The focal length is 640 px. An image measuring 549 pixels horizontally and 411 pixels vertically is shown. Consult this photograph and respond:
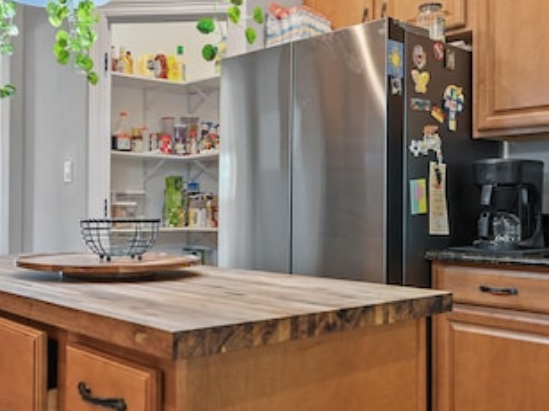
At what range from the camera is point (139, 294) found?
3.74 ft

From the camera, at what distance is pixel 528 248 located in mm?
2733

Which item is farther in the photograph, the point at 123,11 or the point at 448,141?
the point at 123,11

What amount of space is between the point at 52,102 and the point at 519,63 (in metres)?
2.64

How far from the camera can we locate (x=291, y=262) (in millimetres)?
2812

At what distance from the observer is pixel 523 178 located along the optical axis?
2679mm

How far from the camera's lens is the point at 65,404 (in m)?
1.02

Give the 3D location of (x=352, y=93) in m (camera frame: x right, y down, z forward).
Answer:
(0.30, -0.45, 2.61)

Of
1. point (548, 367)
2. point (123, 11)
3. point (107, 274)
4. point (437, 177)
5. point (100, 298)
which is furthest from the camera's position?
point (123, 11)

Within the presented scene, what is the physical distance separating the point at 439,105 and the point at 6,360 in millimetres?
2122

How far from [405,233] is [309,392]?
164 cm

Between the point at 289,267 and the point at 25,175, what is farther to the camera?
the point at 25,175

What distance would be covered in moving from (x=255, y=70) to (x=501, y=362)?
1598 mm

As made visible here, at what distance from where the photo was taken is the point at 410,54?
2616 millimetres

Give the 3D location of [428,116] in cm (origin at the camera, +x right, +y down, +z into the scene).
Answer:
(61, -36, 269)

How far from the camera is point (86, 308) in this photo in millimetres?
955

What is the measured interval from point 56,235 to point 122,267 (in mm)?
2735

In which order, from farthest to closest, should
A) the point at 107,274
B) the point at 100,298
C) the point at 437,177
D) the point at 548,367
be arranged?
the point at 437,177 > the point at 548,367 > the point at 107,274 > the point at 100,298

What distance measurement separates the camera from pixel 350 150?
2.62 m

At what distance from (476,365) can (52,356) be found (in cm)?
182

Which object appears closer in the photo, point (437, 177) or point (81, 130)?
point (437, 177)

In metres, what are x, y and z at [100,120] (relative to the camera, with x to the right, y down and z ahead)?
(-1.04, -0.51, 3.68)

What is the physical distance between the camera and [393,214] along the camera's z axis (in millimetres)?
2525
